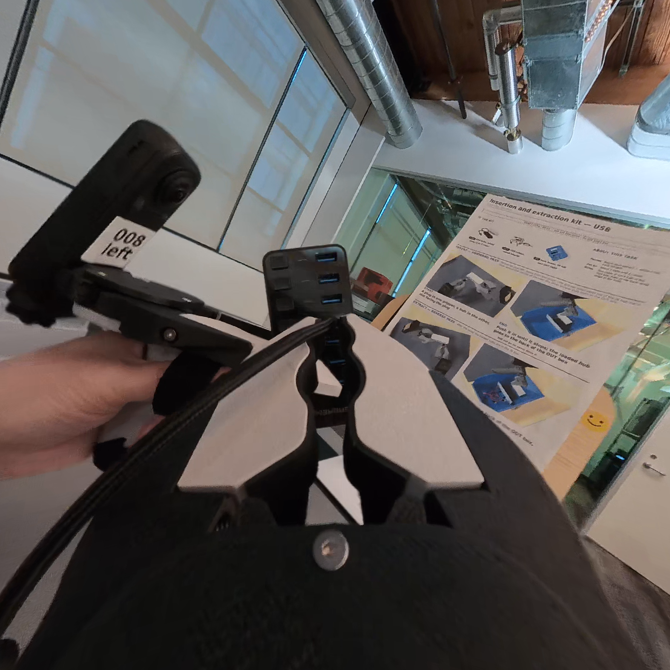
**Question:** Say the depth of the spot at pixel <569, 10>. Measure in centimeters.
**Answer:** 153.3 centimeters

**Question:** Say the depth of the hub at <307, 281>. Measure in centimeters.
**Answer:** 18.0 centimeters

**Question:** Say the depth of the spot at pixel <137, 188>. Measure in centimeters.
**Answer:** 15.7 centimeters

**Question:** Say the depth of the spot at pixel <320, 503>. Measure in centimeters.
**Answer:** 44.5 centimeters

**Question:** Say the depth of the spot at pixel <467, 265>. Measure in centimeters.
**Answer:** 50.7 centimeters

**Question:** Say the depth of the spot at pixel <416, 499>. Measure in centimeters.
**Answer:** 6.1 centimeters

